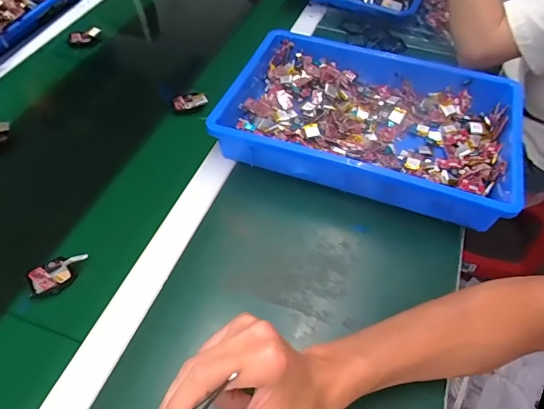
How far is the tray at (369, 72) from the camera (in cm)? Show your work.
Opposite edges: (211, 110), (524, 201)
Actual size ≈ 44.7 cm
Size in the image = √((524 - 211)² + (201 - 110)²) = 326 px
Focal length ≈ 410 px
Depth = focal length × actual size / size in the image = 410 × 44.7 / 326 = 56.2 cm
